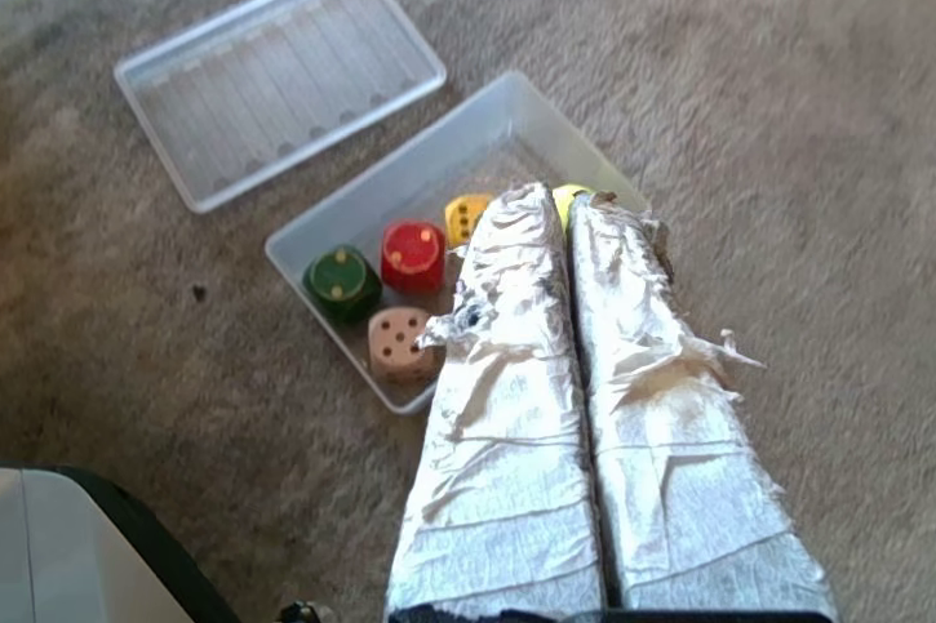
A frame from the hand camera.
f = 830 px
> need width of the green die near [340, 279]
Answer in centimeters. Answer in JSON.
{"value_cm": 5.2}
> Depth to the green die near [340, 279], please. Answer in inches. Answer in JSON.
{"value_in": 26.7}
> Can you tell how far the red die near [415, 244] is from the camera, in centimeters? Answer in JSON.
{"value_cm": 69.3}
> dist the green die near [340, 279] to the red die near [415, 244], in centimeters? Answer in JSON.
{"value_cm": 6.8}
